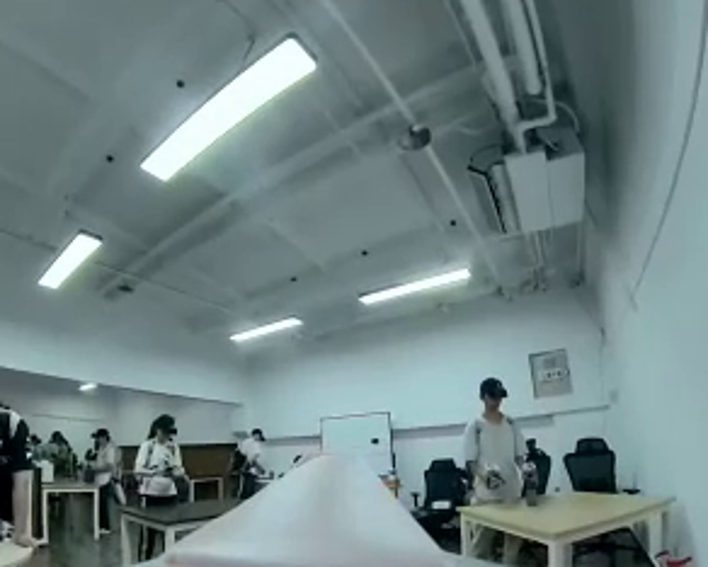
Operator: Which is the far one, the point at 486,485 or the point at 292,219?
Robot: The point at 292,219
Operator: Which is the far one, the point at 241,299 or the point at 386,100?
Robot: The point at 241,299
Operator: Which is the far one, the point at 100,497 or the point at 641,451?
Robot: The point at 100,497
